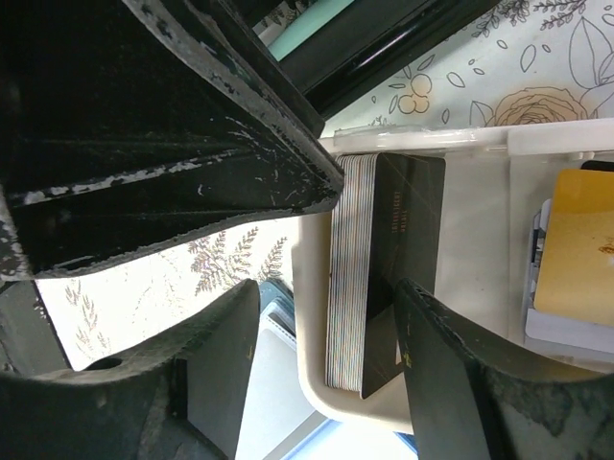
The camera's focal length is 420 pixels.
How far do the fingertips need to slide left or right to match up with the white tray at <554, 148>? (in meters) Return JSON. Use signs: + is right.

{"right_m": 0.061}

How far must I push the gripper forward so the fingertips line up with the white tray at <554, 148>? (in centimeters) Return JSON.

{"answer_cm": 0.6}

